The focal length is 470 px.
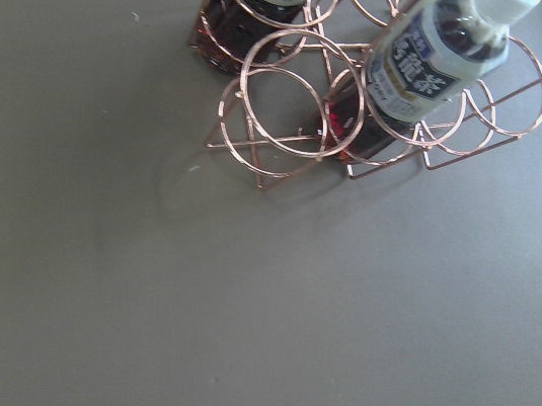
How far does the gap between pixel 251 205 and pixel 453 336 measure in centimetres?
23.8

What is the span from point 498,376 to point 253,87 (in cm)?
37.2

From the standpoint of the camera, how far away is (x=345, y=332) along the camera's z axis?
415 mm

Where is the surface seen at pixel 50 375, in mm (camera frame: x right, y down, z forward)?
(-153, 120, 330)

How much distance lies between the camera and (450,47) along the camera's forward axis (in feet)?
0.882

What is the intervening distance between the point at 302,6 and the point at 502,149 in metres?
0.313

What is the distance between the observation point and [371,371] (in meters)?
0.416

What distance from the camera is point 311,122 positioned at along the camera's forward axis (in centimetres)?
43.3

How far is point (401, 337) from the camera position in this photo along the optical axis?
43.3cm

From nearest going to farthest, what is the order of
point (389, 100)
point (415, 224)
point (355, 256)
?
1. point (389, 100)
2. point (355, 256)
3. point (415, 224)

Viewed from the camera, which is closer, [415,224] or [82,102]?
[82,102]

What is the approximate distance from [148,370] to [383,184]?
0.268 metres

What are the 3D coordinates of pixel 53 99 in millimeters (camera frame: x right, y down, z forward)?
(-167, -79, 366)

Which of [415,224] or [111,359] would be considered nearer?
[111,359]

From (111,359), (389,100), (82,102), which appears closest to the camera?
(389,100)

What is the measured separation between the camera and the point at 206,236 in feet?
1.272

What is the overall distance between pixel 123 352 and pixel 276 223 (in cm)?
15.9

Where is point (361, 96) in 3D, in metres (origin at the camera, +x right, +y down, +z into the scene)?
(0.062, -0.073, 0.324)

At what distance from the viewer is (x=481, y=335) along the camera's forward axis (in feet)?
1.529

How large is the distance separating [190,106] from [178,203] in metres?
0.084

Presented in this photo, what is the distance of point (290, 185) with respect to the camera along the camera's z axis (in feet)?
1.389

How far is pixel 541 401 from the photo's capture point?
18.76 inches

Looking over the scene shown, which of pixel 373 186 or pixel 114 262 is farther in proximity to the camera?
pixel 373 186
